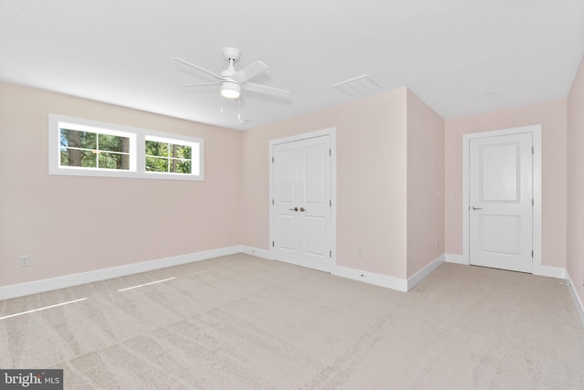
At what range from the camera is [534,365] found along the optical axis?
193 cm

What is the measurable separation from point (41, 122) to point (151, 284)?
2.50m

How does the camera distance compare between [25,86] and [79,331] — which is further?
[25,86]

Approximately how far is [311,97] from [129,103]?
2675mm

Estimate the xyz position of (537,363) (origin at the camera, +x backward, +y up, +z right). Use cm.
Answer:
(-196, -120, 176)

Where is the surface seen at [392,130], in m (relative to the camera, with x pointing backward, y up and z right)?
(-3.55, 0.84, 1.31)

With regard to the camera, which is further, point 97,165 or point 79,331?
point 97,165

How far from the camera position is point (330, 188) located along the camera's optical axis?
4.27 m

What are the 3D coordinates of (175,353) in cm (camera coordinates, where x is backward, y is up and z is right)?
(-210, -122, -90)

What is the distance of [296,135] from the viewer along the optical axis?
473cm

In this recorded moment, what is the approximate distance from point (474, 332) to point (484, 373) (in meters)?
0.60

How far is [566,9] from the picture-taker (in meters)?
1.95

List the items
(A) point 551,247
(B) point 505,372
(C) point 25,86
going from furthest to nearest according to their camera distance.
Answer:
(A) point 551,247
(C) point 25,86
(B) point 505,372

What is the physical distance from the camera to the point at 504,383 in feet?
5.77

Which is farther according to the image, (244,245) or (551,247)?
(244,245)

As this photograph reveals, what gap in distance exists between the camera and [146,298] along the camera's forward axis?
3.23 m

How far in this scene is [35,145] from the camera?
343 cm

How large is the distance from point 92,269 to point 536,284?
605 cm

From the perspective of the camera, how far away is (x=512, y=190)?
4266mm

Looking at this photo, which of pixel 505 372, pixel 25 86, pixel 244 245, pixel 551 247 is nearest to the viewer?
pixel 505 372

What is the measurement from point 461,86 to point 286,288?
3340 mm

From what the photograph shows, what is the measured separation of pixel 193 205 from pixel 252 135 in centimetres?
181

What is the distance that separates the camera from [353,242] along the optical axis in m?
3.96
